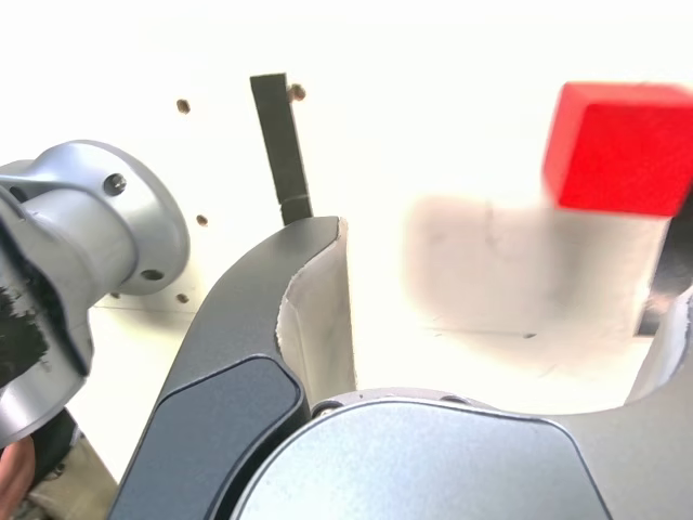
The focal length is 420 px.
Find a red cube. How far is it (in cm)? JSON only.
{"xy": [618, 147], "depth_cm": 14.4}
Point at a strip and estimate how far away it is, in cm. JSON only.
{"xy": [279, 140], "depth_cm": 21.6}
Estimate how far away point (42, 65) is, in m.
0.23
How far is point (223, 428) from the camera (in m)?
0.06
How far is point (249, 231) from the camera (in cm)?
25.1
